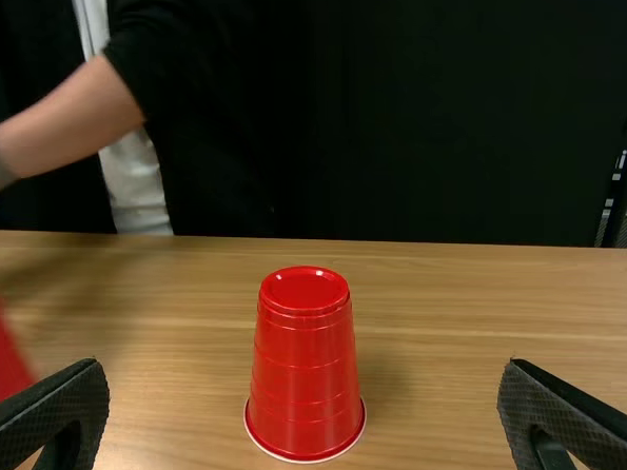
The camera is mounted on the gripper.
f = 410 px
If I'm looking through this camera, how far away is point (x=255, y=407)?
It's about 297 mm away.

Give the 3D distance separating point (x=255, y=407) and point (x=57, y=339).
About 244 mm, straight-line.

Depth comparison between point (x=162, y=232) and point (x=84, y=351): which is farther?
The farther one is point (x=162, y=232).

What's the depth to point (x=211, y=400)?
335 mm from the camera.

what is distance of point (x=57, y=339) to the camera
405 mm, roughly.

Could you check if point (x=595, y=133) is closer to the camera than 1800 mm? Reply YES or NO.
YES

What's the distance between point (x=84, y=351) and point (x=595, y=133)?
It's about 995 mm.

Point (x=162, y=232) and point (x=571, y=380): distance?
I'd say 612 mm.

